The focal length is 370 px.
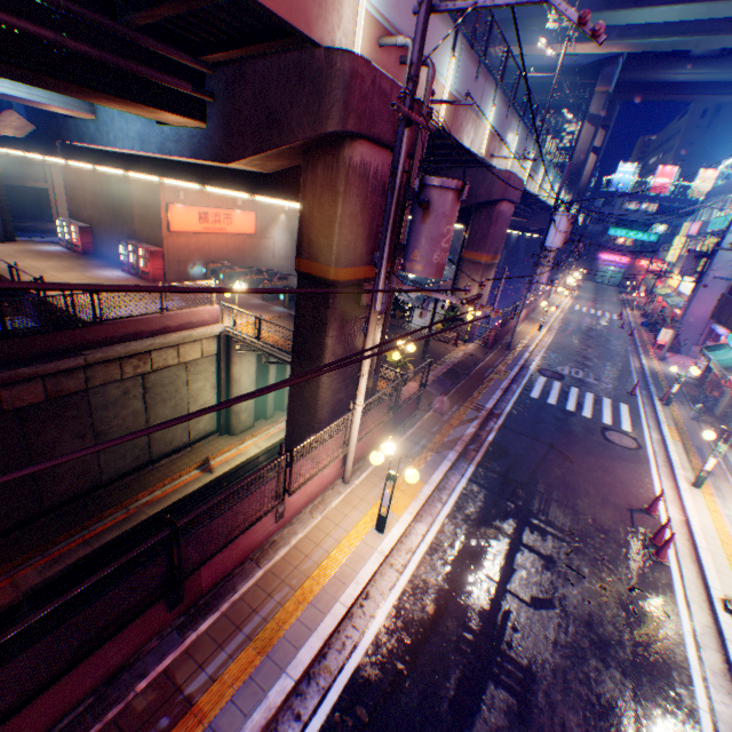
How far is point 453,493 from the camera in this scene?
33.1 ft

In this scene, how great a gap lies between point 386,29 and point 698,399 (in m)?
21.0

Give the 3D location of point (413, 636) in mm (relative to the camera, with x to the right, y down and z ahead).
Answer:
(847, 4824, 6527)

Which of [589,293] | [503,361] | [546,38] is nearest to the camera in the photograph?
[503,361]

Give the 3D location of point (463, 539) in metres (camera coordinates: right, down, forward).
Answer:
(2.32, 4.12, 8.70)

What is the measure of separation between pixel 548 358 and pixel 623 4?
2886cm

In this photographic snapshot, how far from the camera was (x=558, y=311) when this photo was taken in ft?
118

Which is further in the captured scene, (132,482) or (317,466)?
(132,482)

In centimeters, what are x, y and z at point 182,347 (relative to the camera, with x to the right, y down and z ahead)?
(-824, -85, 1644)

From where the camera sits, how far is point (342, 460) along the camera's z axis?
9258 millimetres

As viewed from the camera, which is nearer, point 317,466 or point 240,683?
point 240,683

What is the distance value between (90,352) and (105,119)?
7681 millimetres

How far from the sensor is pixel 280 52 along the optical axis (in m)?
8.34

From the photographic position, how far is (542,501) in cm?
1036

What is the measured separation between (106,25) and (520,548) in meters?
13.8

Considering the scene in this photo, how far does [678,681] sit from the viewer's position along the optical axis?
6527 millimetres

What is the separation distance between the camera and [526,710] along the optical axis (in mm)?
5773

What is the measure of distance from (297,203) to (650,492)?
45.5ft

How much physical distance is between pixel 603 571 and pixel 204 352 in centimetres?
1694

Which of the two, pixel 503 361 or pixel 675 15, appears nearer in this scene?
pixel 503 361

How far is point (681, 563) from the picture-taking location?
9.04 m

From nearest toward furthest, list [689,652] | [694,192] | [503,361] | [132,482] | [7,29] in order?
[7,29] → [689,652] → [132,482] → [503,361] → [694,192]

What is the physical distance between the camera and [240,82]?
8367 mm
